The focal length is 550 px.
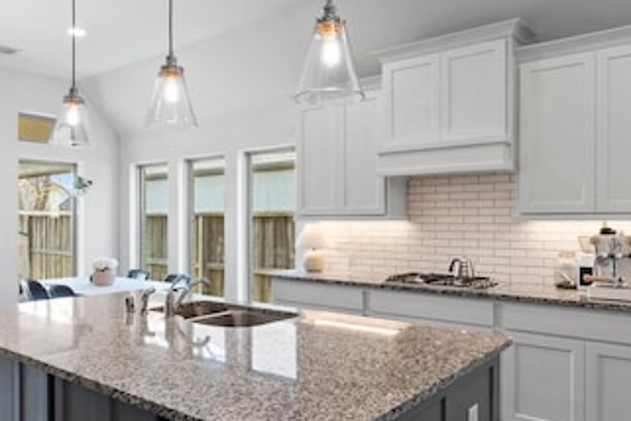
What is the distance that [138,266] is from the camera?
6.91m

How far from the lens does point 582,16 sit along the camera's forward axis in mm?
3544

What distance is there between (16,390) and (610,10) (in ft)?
12.7

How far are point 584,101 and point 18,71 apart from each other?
563cm

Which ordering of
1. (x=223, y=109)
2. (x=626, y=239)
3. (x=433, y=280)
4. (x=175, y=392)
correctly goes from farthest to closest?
(x=223, y=109) → (x=433, y=280) → (x=626, y=239) → (x=175, y=392)

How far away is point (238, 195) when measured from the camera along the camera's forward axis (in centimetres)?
585

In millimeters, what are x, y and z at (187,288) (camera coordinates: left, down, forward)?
(644, 391, 2739)

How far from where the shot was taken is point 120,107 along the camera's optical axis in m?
6.57

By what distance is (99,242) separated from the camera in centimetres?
683

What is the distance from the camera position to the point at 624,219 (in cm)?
331

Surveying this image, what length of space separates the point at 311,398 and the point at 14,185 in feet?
18.6

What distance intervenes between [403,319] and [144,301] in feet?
5.89

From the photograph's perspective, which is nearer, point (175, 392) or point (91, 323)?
point (175, 392)

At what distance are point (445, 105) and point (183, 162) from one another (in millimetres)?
3581

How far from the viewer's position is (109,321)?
245cm

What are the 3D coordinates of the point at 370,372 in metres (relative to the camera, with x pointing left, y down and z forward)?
(-0.16, 0.49, 1.67)

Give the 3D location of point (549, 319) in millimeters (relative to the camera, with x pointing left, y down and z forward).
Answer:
(-1308, 617, 3152)

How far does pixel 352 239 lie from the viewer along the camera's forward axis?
4.83 meters

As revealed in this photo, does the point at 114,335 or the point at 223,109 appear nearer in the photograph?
the point at 114,335

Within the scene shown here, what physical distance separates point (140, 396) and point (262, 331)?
0.86 meters

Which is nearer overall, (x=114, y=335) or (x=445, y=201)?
(x=114, y=335)

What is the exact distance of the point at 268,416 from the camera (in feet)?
4.28

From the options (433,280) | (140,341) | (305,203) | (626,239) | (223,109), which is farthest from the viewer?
(223,109)
